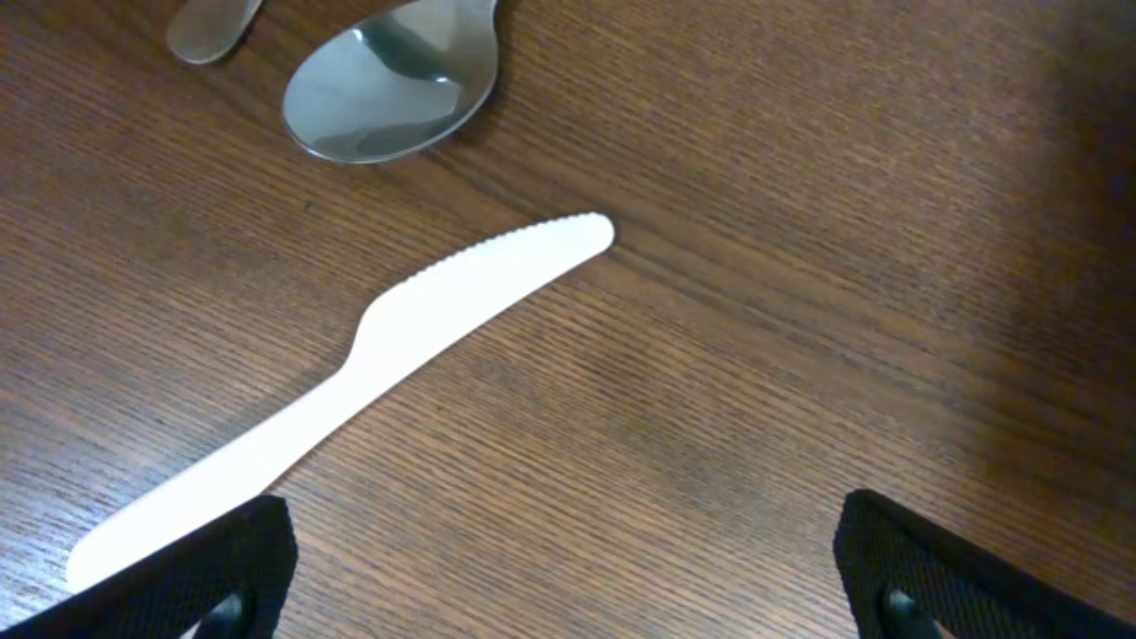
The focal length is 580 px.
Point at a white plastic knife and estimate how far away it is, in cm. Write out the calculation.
Location: (448, 300)
Edge pixels: (68, 571), (571, 216)
Span in the image = √((571 - 68)² + (571 - 216)²) = 616 px
Physical span ≈ 17.1 cm
Depth = focal length × physical span / span in the image = 580 × 17.1 / 616 = 16.1 cm
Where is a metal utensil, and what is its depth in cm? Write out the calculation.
Location: (203, 45)
Edge pixels: (167, 31), (242, 31)
Span in the image = 242 - 167 = 75 px
Physical span ≈ 2.2 cm
Depth = focal length × physical span / span in the image = 580 × 2.2 / 75 = 17.0 cm
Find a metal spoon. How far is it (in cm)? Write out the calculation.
Location: (393, 86)
Edge pixels: (287, 119), (495, 49)
Span in the image = √((495 - 287)² + (119 - 49)²) = 219 px
Physical span ≈ 5.8 cm
Depth = focal length × physical span / span in the image = 580 × 5.8 / 219 = 15.4 cm
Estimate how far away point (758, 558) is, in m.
0.158
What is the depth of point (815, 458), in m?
0.159
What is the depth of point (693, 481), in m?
0.159
